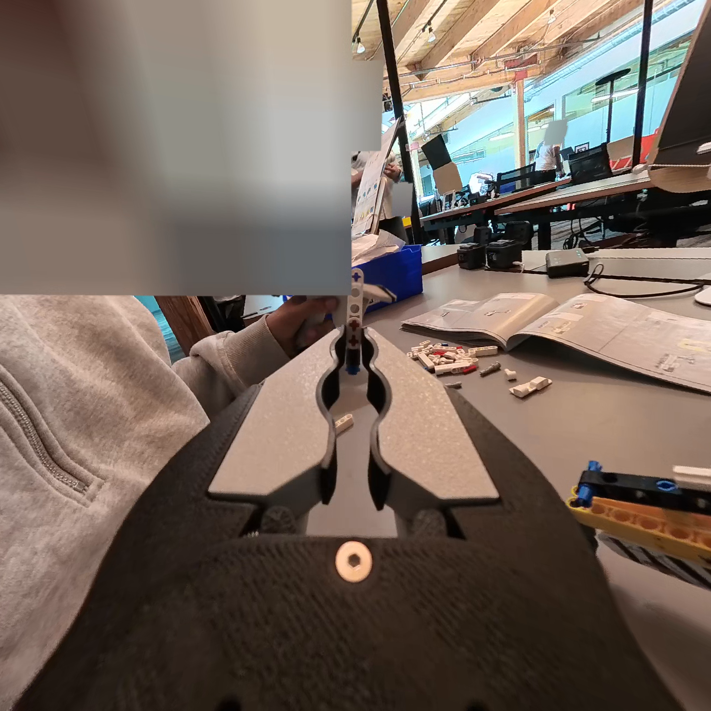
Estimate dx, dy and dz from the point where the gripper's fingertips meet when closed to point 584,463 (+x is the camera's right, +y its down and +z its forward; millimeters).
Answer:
(147, 84, 38)

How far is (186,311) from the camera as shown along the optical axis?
1.74 meters

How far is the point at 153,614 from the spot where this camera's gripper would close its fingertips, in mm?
124

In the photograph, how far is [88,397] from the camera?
208 mm

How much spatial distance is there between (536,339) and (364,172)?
4.518 feet

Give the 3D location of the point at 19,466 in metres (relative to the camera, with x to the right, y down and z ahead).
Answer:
(-0.172, 0.057, 0.153)

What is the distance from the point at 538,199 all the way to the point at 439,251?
160.1 cm

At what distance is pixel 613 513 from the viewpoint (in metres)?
0.12

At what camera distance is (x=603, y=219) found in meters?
3.35

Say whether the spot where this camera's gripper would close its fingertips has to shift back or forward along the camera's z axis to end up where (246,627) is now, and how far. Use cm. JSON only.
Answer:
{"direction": "back", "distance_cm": 11.0}

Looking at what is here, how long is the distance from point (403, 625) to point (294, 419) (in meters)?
0.05

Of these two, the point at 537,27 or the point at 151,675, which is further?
the point at 537,27

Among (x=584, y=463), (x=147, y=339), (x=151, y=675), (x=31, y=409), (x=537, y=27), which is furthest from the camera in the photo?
(x=537, y=27)

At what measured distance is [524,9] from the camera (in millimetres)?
4780

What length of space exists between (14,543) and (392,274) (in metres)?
0.60

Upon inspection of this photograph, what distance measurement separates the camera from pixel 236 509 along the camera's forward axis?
0.201 feet

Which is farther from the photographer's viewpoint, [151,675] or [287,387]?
[287,387]

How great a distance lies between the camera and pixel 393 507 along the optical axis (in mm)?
75

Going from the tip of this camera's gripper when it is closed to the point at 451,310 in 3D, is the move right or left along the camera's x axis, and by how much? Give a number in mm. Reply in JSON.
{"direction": "right", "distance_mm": 154}

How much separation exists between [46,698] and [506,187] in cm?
351.2

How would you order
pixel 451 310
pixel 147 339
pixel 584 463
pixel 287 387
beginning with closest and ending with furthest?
1. pixel 287 387
2. pixel 584 463
3. pixel 147 339
4. pixel 451 310

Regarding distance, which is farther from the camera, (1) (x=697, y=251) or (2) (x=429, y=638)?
(1) (x=697, y=251)

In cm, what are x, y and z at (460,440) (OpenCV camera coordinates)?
(2.7, 2.2, 7.6)

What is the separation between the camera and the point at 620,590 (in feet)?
0.43

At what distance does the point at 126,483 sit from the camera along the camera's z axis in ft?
0.66

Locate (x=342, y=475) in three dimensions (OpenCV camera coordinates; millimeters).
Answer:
(-10, 95, 236)
